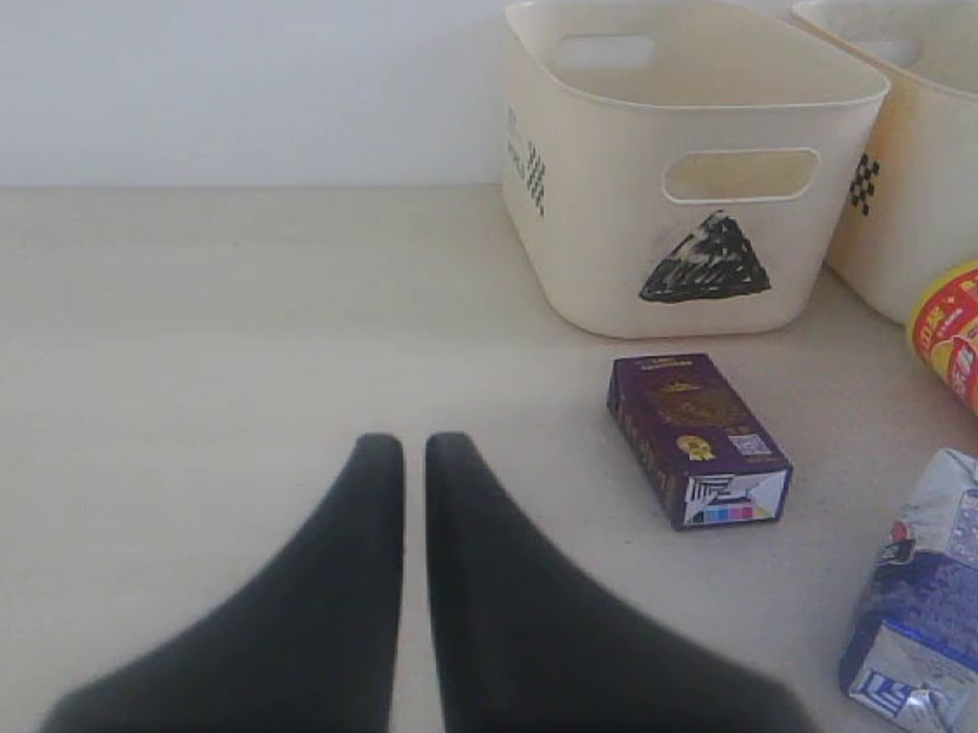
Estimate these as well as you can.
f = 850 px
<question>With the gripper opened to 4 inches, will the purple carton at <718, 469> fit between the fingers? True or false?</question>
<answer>true</answer>
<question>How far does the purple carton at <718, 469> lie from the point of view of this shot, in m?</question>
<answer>The camera is 0.353 meters from the purple carton at <718, 469>.</answer>
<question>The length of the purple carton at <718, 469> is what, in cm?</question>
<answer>Somewhere around 9.1 centimeters.</answer>
